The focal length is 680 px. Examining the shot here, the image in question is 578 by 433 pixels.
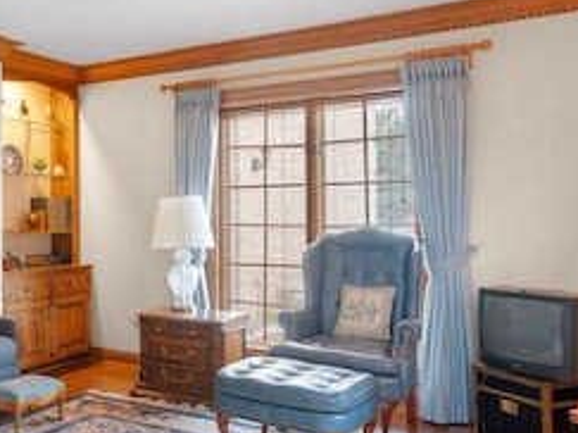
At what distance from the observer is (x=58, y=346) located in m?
5.78

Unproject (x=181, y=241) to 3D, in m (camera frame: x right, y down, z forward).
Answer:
(-0.81, 0.19, 5.01)

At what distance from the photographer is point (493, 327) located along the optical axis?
457 cm

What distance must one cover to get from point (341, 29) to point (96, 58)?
2.15 metres

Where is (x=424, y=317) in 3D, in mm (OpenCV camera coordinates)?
(853, 689, 5065)

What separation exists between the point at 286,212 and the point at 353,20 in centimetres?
154

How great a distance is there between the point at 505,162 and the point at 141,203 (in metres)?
2.88

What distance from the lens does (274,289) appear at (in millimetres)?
5727

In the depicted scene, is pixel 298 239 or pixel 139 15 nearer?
pixel 139 15

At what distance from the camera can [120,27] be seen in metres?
4.95

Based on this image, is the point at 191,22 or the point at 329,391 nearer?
the point at 329,391

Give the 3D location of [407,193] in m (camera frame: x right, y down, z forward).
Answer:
(0.78, -0.17, 5.30)

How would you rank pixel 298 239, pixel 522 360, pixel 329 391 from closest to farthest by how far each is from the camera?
pixel 329 391 → pixel 522 360 → pixel 298 239

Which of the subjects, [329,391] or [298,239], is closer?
[329,391]

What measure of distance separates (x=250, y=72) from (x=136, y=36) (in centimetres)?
98

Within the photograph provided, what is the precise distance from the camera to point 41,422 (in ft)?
13.9

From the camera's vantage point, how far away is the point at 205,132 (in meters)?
5.69

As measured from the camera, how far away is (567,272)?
16.0 ft

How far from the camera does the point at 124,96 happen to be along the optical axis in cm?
608

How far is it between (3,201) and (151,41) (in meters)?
1.93

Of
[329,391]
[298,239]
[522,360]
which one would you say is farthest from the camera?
[298,239]

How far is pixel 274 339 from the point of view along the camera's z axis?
572 cm

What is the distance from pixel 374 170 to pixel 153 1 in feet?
6.79
